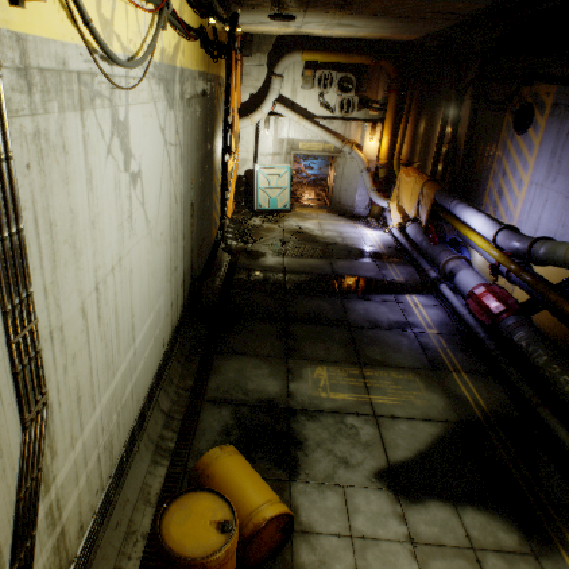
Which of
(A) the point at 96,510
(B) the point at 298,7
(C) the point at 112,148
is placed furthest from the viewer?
(B) the point at 298,7

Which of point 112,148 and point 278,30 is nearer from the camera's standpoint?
point 112,148

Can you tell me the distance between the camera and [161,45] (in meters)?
5.34

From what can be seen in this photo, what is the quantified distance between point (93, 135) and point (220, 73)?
8.47m

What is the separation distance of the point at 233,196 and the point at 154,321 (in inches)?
543

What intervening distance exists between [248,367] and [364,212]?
1278 cm

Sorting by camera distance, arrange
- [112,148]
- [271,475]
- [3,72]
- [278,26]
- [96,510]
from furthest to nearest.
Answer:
[278,26], [271,475], [96,510], [112,148], [3,72]

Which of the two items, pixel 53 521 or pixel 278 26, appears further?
pixel 278 26

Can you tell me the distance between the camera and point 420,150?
62.0 feet

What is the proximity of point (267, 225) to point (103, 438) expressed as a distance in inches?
525

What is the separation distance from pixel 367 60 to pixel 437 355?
1254 cm

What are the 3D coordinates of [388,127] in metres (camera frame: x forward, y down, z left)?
(17.84, -6.56, -4.26)

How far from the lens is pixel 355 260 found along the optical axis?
1448 centimetres

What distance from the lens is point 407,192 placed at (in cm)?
1686

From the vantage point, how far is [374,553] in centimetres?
554

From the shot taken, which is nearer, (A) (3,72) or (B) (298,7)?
(A) (3,72)

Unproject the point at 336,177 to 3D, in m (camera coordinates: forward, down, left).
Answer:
(19.58, -4.94, -2.29)

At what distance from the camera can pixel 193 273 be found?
30.7ft

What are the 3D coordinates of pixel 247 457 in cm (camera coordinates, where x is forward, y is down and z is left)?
(661, 256, 58)

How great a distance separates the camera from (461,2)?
31.1ft

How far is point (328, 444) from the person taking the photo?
7041 millimetres

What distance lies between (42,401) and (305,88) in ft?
56.0

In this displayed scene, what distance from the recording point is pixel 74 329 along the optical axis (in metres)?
3.60
